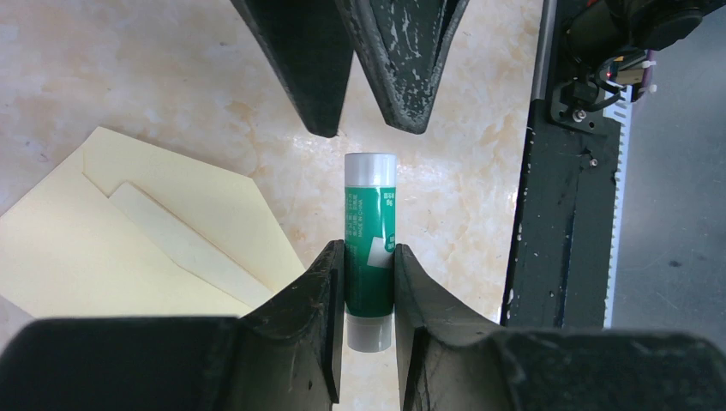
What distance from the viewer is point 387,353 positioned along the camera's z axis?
323mm

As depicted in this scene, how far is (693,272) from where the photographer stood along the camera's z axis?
1.392 feet

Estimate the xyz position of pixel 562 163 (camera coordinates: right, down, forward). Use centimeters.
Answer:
(21.3, -4.5, 38.9)

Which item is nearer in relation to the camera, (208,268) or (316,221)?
(208,268)

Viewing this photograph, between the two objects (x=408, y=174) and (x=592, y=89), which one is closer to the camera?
(x=408, y=174)

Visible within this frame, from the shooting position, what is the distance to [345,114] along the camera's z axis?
1.091 ft

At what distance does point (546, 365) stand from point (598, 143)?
0.45 metres

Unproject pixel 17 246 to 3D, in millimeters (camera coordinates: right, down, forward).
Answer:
(-240, 29, 259)

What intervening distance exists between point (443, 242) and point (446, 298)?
265 mm

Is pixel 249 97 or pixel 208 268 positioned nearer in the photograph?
pixel 208 268

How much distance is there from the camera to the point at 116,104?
0.28m

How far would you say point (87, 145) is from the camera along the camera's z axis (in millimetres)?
276

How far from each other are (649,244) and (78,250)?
1.801 feet

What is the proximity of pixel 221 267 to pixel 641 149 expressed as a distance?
0.47 metres

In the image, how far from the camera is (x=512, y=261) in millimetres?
369

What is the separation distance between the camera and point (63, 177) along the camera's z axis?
0.886ft

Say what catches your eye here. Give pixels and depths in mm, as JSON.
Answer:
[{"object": "green glue stick", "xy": [369, 214], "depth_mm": 132}]

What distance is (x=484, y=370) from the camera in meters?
0.04
